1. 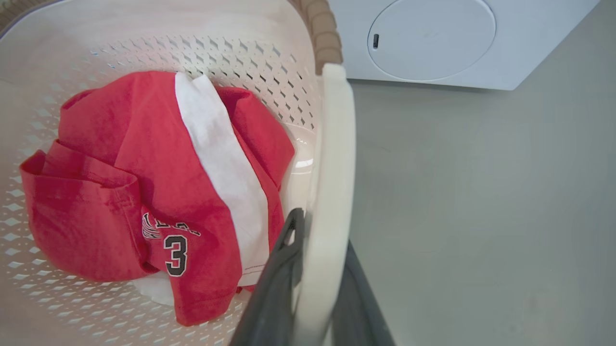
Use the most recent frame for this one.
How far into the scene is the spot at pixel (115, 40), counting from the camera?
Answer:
approximately 15.8 centimeters
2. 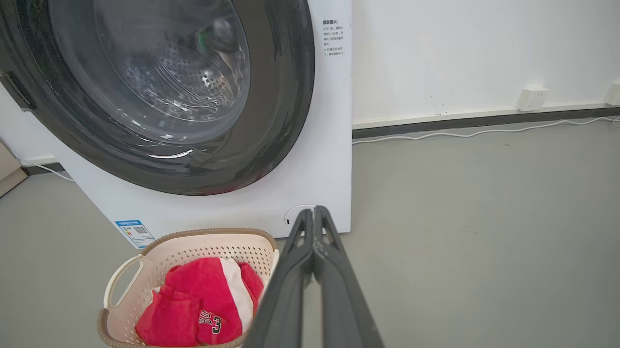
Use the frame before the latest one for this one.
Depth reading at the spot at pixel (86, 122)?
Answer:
approximately 17.9 centimeters
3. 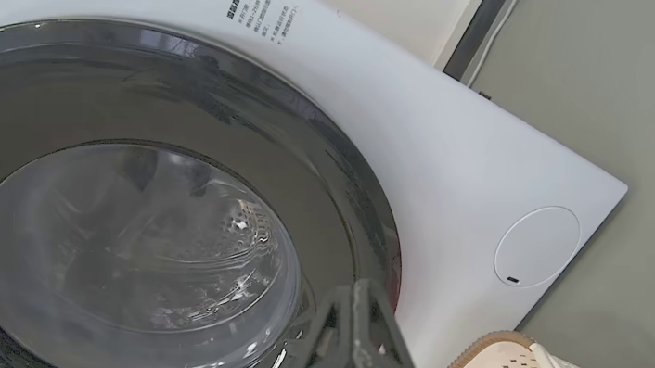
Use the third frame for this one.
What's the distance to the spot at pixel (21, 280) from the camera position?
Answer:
approximately 42.9 centimeters
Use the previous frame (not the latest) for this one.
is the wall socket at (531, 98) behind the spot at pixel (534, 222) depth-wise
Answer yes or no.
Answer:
yes
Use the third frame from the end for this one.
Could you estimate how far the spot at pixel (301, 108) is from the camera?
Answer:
approximately 17.6 centimeters
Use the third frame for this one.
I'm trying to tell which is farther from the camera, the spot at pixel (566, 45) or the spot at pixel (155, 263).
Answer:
the spot at pixel (566, 45)
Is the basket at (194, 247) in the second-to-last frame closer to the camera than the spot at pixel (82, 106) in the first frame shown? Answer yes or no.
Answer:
no
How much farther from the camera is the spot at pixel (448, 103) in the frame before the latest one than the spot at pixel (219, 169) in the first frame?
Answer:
66.5 centimeters
